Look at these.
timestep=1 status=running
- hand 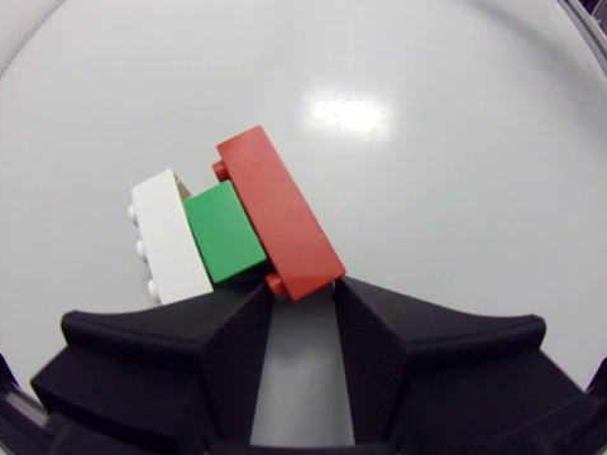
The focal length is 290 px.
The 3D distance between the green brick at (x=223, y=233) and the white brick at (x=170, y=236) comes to 2.0 cm.
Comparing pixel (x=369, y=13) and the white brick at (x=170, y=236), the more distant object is pixel (x=369, y=13).
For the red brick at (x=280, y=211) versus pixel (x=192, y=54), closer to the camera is the red brick at (x=280, y=211).
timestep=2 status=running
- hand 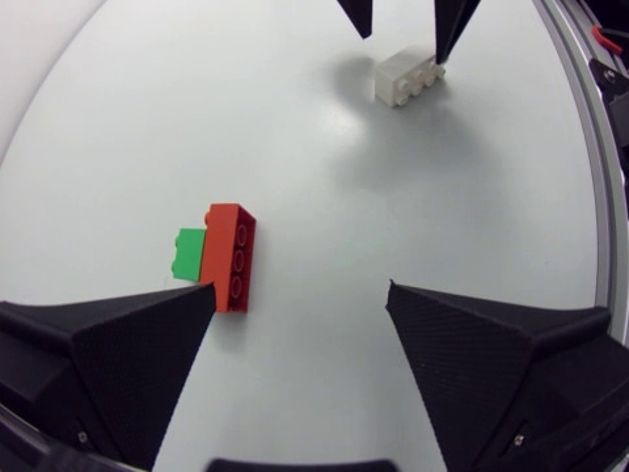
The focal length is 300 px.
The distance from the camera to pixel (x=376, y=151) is 19.6 cm.
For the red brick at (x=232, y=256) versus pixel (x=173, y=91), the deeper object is pixel (x=173, y=91).
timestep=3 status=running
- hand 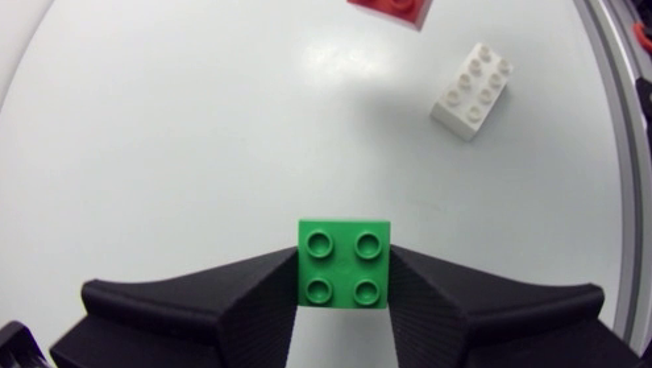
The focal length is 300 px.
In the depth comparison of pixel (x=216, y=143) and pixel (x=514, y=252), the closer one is pixel (x=514, y=252).
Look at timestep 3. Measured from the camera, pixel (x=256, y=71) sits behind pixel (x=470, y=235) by 3.9 cm.
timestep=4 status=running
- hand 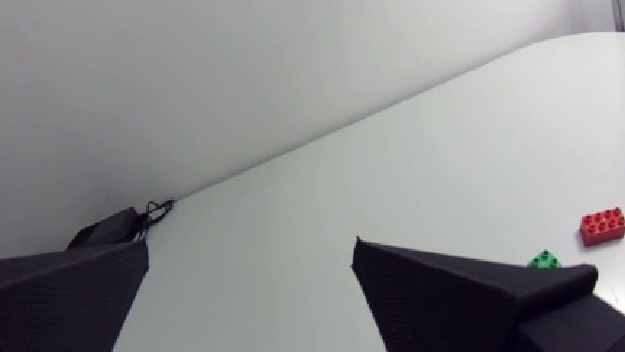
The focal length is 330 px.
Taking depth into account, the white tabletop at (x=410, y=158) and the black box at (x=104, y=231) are 77.4 cm apart.
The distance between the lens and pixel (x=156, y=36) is 66.7 cm.
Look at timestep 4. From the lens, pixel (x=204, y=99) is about 76.3 cm away.
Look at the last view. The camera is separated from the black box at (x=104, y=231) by 75.0 cm.
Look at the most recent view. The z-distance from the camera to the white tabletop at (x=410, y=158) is 59.9 cm.
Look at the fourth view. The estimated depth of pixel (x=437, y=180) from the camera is 51.2 cm.
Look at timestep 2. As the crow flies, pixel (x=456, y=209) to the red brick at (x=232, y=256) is 14.2 cm.
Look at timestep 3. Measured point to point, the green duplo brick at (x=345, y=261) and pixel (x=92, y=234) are 22.8 cm apart.
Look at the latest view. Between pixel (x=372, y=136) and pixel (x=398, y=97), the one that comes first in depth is pixel (x=372, y=136).
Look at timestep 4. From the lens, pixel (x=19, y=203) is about 77.6 cm away.
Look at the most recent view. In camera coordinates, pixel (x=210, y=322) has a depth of 43.0 cm.
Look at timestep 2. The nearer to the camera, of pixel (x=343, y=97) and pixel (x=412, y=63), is pixel (x=412, y=63).
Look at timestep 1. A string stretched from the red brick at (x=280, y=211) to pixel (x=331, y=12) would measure 17.3 cm.
